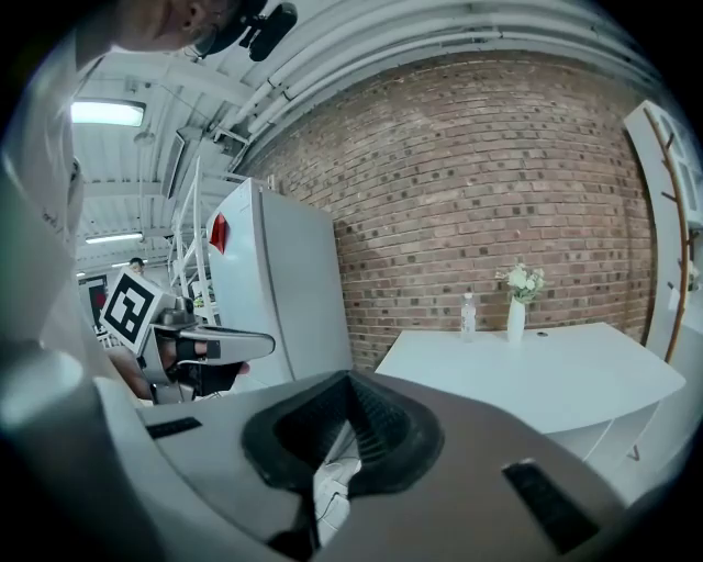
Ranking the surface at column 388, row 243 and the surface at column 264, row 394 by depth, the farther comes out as the surface at column 388, row 243.
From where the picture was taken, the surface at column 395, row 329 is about 937 mm away.
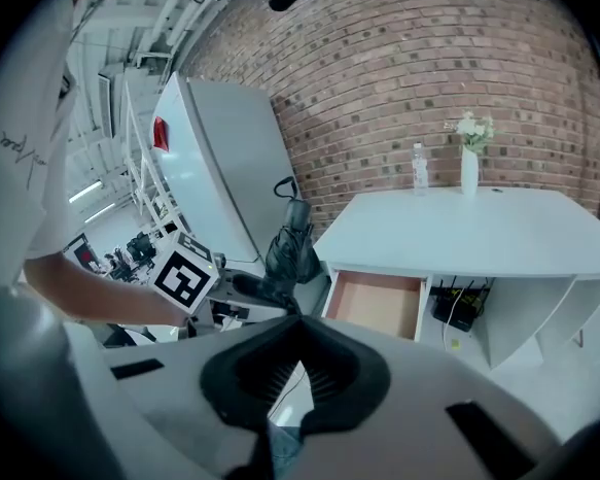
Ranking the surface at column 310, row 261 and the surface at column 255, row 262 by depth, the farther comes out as the surface at column 255, row 262.
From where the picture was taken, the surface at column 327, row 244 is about 482 mm away.
